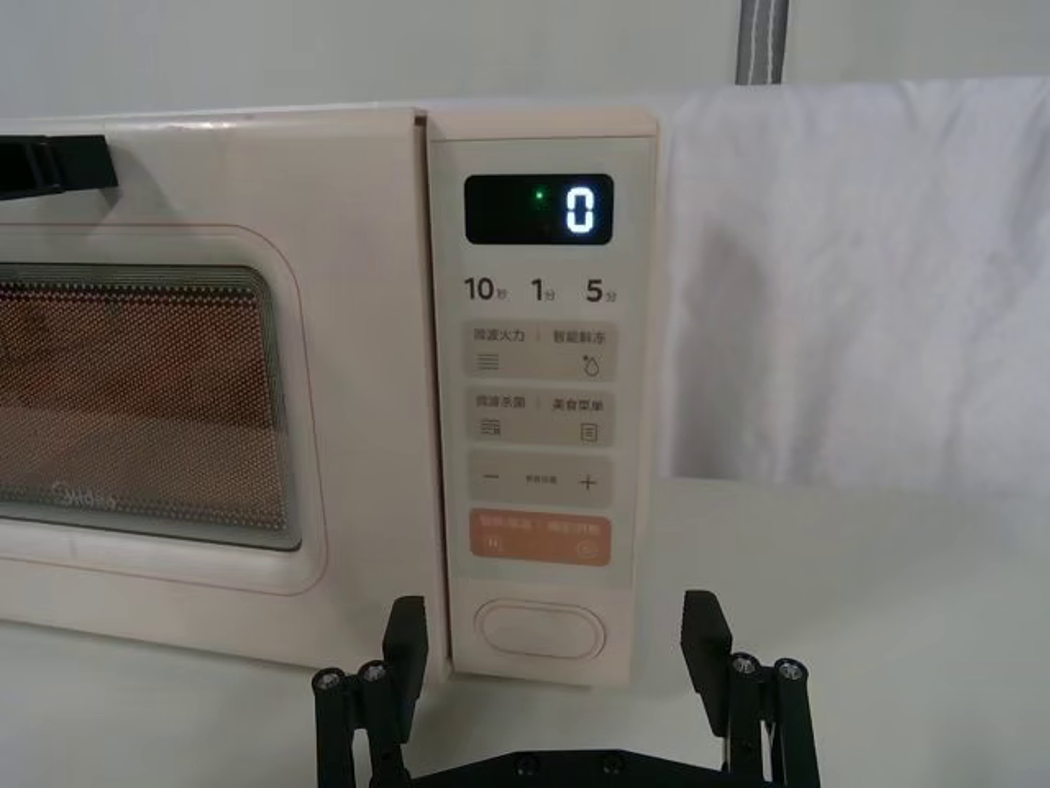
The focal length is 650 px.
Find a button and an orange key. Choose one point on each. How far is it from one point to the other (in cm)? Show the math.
Button: pixel (534, 631), depth ≈ 28.3 cm
Orange key: pixel (540, 539), depth ≈ 26.7 cm
Offset across the image ≈ 4.4 cm
Depth offset = 28.3 − 26.7 = 1.6 cm
Total distance = √(offset across the image² + depth offset²) = √(4.4² + 1.6²) = 4.7 cm
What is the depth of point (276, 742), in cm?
27.7
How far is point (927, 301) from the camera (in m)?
0.52
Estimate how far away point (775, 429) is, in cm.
57.6
